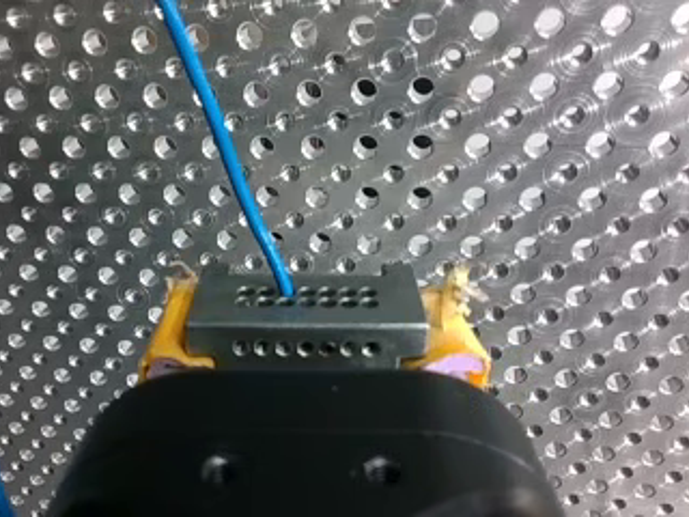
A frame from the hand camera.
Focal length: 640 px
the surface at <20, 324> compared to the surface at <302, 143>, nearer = The surface at <302, 143>.
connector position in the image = <302, 313>
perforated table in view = True.
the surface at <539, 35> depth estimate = 21 centimeters.
